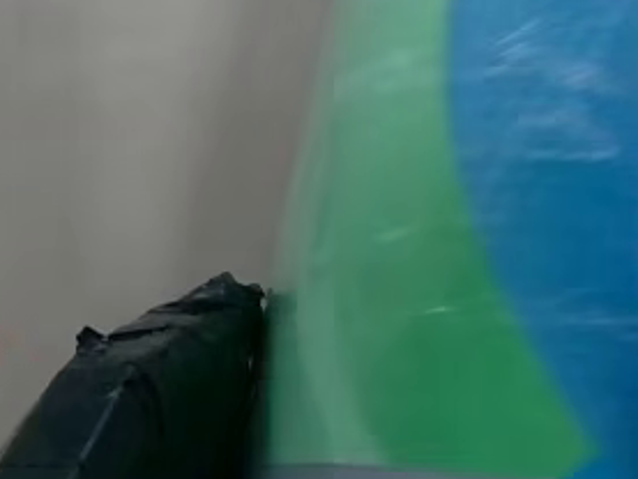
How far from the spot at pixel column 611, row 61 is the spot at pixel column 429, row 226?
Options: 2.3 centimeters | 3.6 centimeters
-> 2.3 centimeters
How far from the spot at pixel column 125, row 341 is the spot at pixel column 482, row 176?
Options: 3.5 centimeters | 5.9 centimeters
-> 3.5 centimeters
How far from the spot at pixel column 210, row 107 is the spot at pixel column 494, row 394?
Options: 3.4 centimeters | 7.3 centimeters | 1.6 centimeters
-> 7.3 centimeters
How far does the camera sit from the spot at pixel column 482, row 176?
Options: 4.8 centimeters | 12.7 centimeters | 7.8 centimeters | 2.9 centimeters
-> 7.8 centimeters
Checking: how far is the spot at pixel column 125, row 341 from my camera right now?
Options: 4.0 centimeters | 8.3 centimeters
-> 8.3 centimeters
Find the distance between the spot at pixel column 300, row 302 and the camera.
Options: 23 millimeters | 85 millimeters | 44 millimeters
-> 85 millimeters
